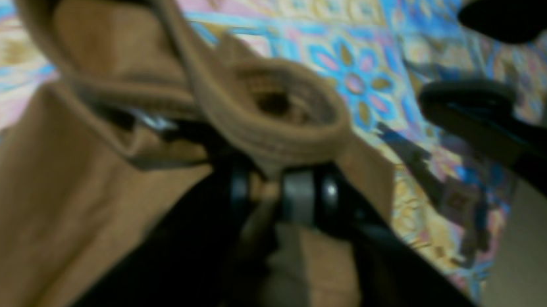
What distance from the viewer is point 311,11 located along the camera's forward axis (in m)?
0.28

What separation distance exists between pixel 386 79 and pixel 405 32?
0.183 ft

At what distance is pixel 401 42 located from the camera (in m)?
0.30

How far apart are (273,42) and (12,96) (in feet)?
0.53

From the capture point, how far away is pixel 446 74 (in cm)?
31.0

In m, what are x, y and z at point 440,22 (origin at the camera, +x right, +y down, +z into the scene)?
(0.151, -0.119, 0.329)

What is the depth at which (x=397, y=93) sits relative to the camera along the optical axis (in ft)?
0.94

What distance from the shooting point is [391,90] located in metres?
0.28

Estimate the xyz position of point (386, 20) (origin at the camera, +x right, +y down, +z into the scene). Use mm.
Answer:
(95, -111, 307)

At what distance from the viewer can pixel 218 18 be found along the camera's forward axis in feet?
0.84

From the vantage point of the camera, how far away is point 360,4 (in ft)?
1.00

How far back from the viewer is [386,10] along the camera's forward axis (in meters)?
0.31

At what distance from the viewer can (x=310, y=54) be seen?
27.0 centimetres

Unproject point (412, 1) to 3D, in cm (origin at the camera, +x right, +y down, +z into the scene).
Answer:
(12.4, -13.5, 32.6)

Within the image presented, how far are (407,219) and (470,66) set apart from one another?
0.17m
